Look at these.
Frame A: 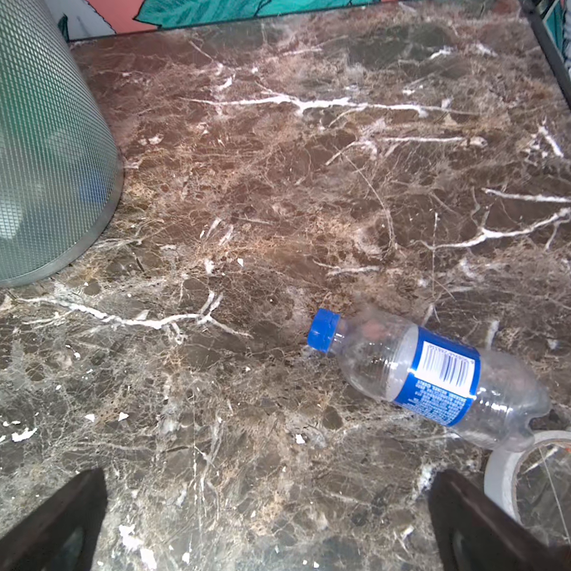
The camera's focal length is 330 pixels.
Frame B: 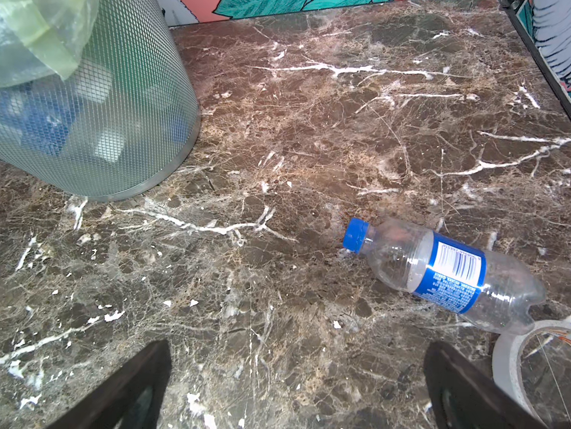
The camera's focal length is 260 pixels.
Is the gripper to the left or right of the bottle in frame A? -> left
